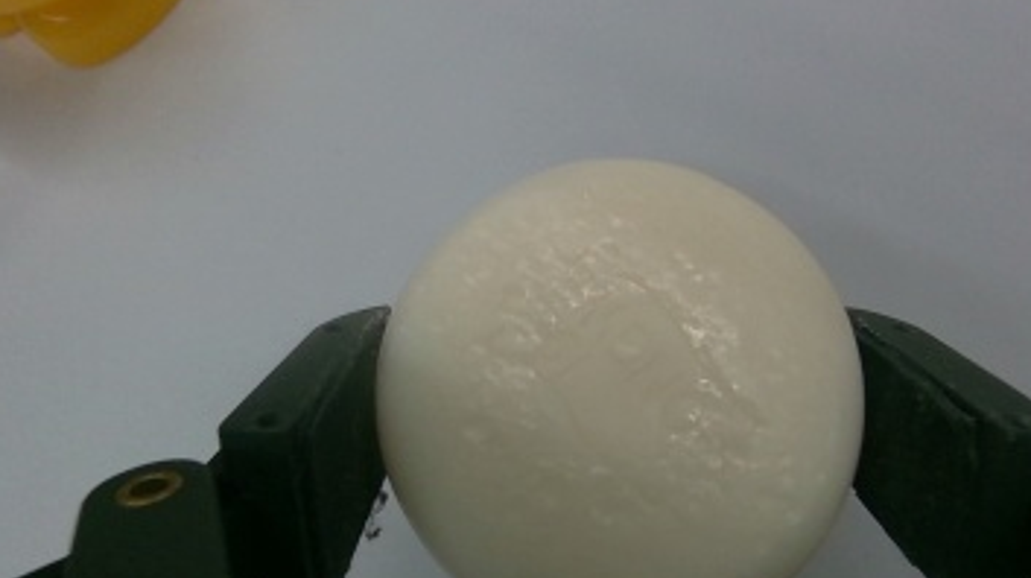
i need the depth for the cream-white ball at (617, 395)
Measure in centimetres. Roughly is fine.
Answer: Approx. 8 centimetres.
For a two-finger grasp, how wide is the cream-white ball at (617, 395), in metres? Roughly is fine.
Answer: Approx. 0.06 metres.
